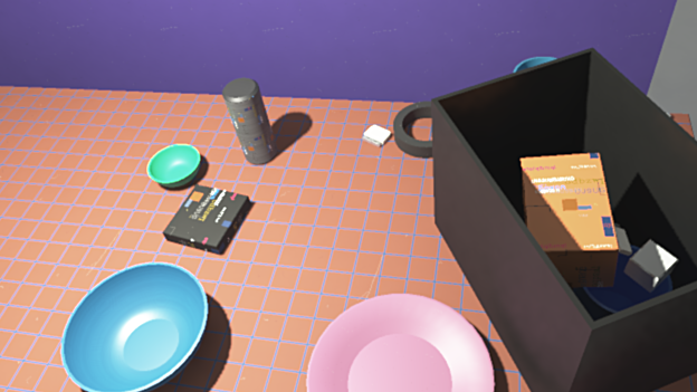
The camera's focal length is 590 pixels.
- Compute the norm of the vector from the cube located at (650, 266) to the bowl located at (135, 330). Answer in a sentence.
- distance from the cube located at (650, 266) to the bowl located at (135, 330) is roughly 59.9 cm
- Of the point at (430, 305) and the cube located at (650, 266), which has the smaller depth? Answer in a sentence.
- Of the point at (430, 305) and the cube located at (650, 266), the shallower in depth is the cube located at (650, 266).
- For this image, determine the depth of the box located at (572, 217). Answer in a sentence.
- The box located at (572, 217) sits 58.8 cm from the camera.
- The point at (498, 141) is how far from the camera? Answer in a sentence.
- The camera's distance to the point at (498, 141) comes out to 72.5 cm.
